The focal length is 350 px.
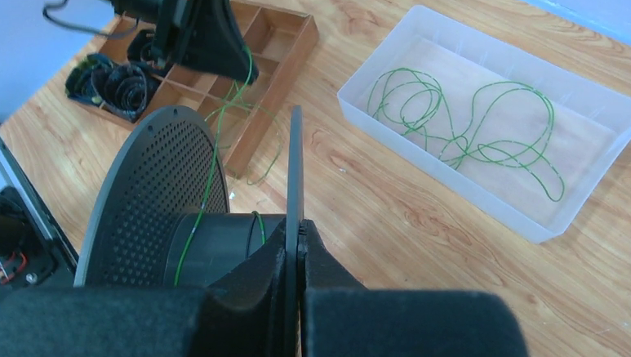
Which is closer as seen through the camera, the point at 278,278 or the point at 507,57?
the point at 278,278

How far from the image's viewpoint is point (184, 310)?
1.28 inches

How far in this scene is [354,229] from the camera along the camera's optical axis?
1.451ft

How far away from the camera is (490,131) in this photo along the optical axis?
1.450 ft

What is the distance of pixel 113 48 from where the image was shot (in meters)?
0.606

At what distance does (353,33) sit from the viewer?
21.51 inches

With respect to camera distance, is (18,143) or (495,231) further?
(18,143)

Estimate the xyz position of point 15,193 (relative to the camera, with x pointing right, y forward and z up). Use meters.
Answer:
(-0.511, 0.587, -0.025)

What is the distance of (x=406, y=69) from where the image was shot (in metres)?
0.499

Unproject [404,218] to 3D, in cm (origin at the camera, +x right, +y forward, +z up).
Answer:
(11.0, 43.3, -4.9)

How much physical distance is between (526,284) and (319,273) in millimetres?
382

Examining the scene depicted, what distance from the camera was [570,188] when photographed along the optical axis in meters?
0.400

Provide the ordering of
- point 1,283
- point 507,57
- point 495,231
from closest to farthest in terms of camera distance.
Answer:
point 495,231
point 507,57
point 1,283

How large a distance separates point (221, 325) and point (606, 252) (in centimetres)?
46.6

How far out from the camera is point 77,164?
58.3cm

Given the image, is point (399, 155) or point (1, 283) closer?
point (399, 155)

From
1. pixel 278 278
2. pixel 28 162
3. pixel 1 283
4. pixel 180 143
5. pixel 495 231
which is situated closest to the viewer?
pixel 278 278

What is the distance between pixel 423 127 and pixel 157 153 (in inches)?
14.89

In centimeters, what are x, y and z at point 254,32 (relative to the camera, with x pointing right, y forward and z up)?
(-9.6, 54.8, 22.8)

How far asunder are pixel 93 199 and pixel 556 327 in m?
0.644

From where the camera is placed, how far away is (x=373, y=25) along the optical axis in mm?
543

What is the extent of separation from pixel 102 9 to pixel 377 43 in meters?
0.567

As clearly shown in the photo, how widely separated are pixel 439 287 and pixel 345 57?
35.0 centimetres
